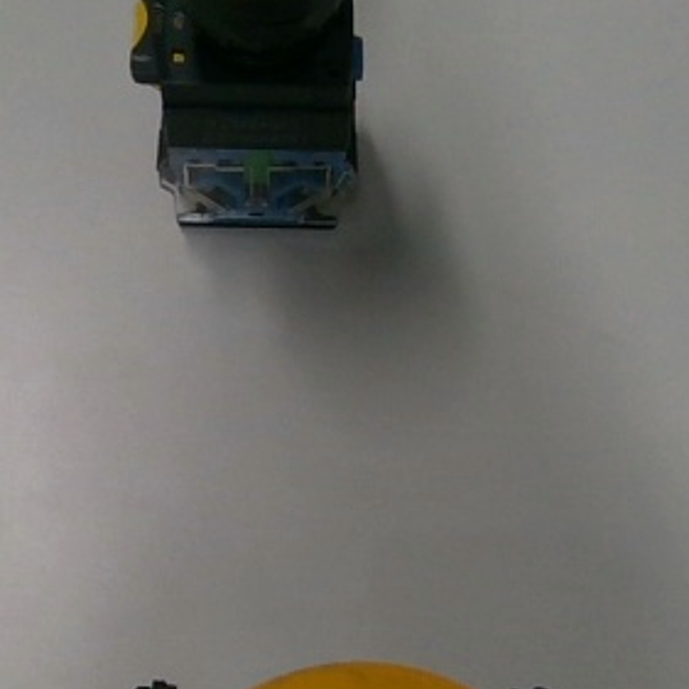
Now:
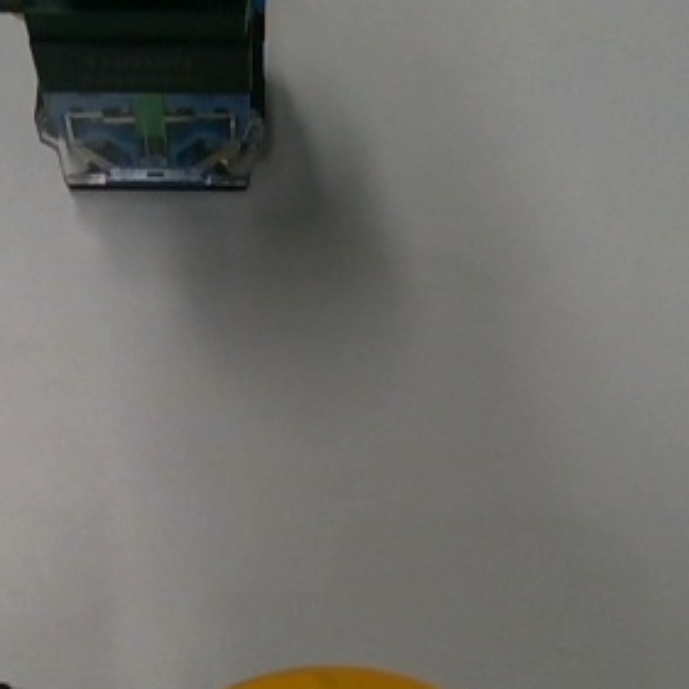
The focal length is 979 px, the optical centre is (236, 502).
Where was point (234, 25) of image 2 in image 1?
[337, 95]
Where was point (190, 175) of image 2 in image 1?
[286, 215]
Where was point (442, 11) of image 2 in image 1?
[510, 67]
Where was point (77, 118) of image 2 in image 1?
[193, 168]
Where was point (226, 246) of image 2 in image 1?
[317, 277]
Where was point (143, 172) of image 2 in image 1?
[246, 213]
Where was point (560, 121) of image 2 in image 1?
[615, 169]
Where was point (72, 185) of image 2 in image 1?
[183, 222]
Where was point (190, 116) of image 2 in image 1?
[291, 167]
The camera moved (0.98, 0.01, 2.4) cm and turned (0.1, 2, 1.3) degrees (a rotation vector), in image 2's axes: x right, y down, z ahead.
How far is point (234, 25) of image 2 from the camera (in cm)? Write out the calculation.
Match in image 1: (337, 95)
Lens distortion: small
With the camera's turn undone = (337, 95) rotated by (-0.1, -2, -1.3) degrees = (293, 96)
Disparity in y = 96 - 25 = 71 px
Pixels from centre = 96 - 502 = -406 px
Depth = (focal length * move down - pixels from centre * move ahead) / disparity = (979 * 0.01 - (-406) * 2.4) / 71 = (9.79 - (-974.4)) / 71 = 984.19 / 71 = 13.9 cm
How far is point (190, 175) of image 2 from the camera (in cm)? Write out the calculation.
Match in image 1: (286, 215)
Lens distortion: small
With the camera's turn undone = (286, 215) rotated by (-0.1, -2, -1.3) degrees = (245, 216)
Disparity in x = 245 - 190 = 55 px
Pixels from centre = 245 - 236 = 9 px
Depth = (focal length * move right - pixels from centre * move ahead) / disparity = (979 * 0.98 - 9 * 2.4) / 55 = (959.42 - 21.6) / 55 = 937.82 / 55 = 17.1 cm
